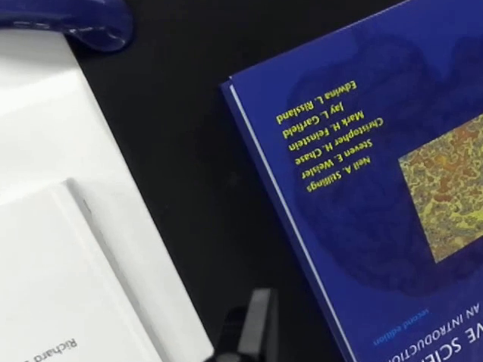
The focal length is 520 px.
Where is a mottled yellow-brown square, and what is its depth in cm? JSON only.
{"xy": [454, 169], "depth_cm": 33.0}
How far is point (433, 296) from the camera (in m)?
0.340
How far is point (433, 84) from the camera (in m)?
0.314
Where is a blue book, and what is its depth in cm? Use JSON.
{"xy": [384, 114], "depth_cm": 30.5}
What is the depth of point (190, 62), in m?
0.298
